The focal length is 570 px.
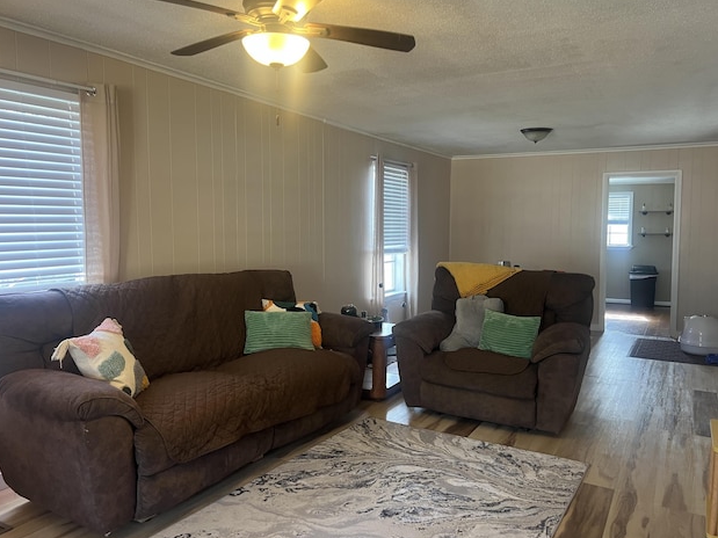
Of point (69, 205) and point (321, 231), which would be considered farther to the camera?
point (321, 231)

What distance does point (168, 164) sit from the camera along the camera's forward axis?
376 cm

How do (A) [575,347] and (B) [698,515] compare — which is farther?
(A) [575,347]

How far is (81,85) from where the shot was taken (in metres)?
3.19

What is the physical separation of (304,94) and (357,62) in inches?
37.3

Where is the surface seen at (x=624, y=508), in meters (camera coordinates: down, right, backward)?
(1.15, 1.27, -2.74)

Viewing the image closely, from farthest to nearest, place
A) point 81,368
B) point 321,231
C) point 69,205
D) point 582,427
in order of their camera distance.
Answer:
point 321,231 → point 582,427 → point 69,205 → point 81,368

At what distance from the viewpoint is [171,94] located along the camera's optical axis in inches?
148

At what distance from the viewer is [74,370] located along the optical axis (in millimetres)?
2818

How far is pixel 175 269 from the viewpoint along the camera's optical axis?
3819 mm

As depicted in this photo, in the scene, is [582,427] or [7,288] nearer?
[7,288]

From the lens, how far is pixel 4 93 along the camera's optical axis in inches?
113

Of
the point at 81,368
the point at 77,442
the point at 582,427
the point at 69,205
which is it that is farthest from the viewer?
the point at 582,427

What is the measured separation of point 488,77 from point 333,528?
287 centimetres

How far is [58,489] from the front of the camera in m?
2.40

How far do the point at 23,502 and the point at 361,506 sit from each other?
1.63 m

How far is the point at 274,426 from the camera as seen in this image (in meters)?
3.16

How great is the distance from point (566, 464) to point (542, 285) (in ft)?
4.78

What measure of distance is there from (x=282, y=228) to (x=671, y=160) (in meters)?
4.78

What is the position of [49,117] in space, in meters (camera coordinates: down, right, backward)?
(-0.81, -1.66, -3.09)

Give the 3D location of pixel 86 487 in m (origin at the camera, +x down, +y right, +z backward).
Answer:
(0.88, -1.09, -2.29)

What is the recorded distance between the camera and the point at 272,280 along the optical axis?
13.6 ft

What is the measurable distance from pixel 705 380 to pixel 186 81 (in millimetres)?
4816
